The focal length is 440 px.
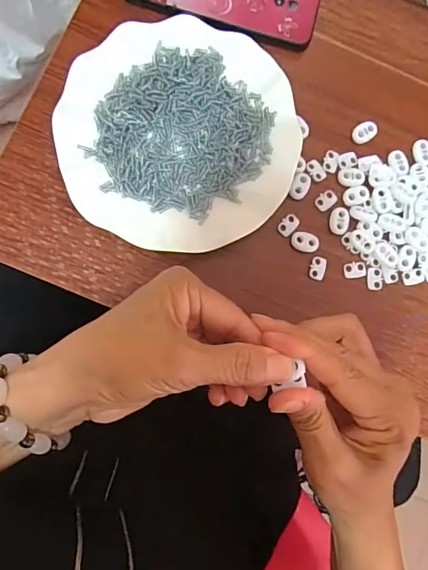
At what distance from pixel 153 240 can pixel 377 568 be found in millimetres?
265

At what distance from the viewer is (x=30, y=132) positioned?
361 millimetres

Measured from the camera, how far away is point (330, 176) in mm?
374

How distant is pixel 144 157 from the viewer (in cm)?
35.3

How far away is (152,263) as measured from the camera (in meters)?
0.36

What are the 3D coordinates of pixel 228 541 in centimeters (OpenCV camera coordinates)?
(1.2, 21.9, 38.0)

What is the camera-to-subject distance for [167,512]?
372mm

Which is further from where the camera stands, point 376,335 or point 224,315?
point 376,335

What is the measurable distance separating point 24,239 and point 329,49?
0.31 m

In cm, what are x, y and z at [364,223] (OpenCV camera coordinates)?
(12.5, -5.1, 36.8)

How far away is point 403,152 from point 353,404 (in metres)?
0.25

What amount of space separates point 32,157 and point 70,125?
0.04m

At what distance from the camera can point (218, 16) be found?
1.219 feet

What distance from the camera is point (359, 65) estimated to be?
1.295ft

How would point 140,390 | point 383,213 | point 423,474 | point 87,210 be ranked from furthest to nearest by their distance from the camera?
point 423,474 → point 383,213 → point 87,210 → point 140,390

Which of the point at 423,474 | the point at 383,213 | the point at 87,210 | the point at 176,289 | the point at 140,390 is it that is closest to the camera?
the point at 140,390

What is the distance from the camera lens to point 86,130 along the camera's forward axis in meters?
0.34

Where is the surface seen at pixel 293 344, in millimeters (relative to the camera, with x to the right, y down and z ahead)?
(42, 31, 233)

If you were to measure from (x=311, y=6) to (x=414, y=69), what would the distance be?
10.8 centimetres

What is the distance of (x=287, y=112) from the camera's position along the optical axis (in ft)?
1.18

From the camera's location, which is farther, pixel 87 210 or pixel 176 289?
pixel 87 210

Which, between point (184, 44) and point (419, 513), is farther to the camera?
point (419, 513)

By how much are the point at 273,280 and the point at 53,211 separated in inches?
7.27
